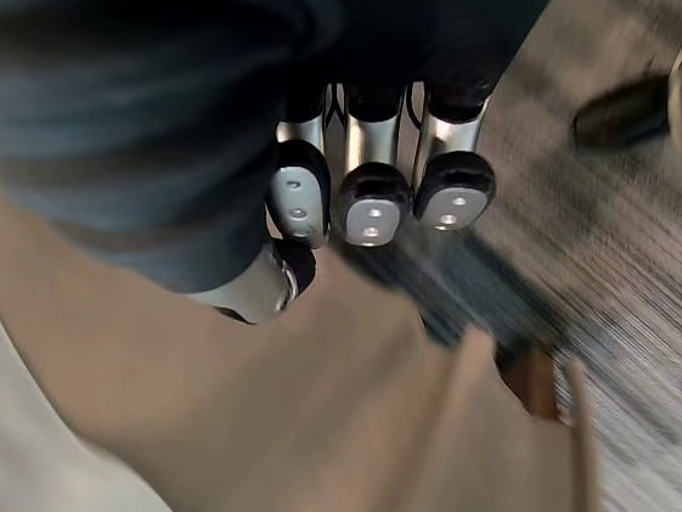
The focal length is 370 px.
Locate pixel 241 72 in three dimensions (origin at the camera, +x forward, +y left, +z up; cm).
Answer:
(4.9, 1.3, 2.5)

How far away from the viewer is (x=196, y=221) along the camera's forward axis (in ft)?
0.210

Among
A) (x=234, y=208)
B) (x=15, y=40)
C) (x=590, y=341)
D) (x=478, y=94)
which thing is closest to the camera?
(x=15, y=40)

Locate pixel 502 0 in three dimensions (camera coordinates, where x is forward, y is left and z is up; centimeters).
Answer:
(6.5, -2.8, 4.4)

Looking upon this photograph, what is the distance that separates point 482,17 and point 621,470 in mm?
796

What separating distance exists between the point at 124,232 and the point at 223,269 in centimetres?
2.2

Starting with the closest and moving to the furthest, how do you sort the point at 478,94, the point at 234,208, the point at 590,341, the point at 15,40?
1. the point at 15,40
2. the point at 234,208
3. the point at 478,94
4. the point at 590,341

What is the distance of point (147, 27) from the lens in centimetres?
4.0

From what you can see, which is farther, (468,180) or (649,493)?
(649,493)

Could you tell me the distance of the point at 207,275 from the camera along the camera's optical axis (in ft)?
0.257

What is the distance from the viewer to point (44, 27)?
0.037 m

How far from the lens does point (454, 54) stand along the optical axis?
0.254 ft

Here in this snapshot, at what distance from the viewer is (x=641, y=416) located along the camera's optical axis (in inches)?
22.83

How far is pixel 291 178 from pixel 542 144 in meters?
0.564

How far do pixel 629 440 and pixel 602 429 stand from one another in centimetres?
4.2

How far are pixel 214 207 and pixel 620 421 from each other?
755mm

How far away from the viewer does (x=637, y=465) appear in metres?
0.595

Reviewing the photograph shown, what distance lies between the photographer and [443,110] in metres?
0.097

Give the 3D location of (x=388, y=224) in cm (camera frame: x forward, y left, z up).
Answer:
(12.3, -1.6, 1.0)

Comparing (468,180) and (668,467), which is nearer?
(468,180)

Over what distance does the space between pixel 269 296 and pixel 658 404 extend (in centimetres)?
72.6

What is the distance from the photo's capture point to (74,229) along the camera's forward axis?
2.35 inches

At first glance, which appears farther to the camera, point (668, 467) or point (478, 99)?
point (668, 467)
